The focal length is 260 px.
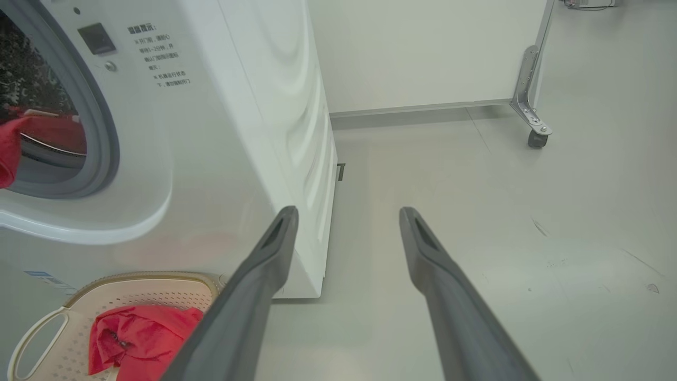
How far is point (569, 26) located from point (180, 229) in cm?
217.0

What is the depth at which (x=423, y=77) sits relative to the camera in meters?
0.743

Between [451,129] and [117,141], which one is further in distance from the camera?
[451,129]

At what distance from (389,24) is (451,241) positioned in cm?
56.8

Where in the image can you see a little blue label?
(39, 274)

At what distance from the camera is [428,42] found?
2.232 ft

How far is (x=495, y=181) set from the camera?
64.1cm

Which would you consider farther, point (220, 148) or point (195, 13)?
point (220, 148)

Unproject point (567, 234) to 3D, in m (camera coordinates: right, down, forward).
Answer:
(0.476, 0.053, 0.506)

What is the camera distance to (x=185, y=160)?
0.255 metres

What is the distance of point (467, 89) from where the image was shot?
2.486 ft

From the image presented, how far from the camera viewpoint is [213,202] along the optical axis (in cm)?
29.7

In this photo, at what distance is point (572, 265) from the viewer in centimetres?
46.0

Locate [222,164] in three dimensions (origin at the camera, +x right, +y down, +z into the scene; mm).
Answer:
(-111, -44, 257)

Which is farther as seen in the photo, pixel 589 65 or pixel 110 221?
pixel 589 65

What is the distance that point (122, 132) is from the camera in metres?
0.258

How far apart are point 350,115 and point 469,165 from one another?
398 millimetres

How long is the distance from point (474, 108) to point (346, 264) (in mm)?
744
